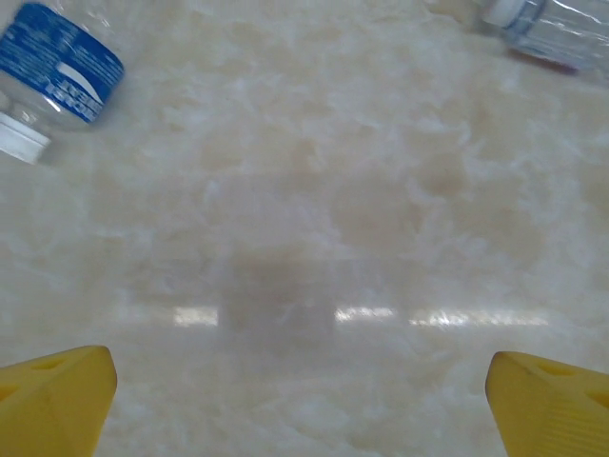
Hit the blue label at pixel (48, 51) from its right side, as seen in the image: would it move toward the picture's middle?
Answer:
no
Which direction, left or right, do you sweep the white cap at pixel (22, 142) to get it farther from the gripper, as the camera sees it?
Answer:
left
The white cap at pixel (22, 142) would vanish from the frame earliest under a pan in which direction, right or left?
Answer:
right
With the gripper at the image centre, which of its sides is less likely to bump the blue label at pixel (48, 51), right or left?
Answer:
right
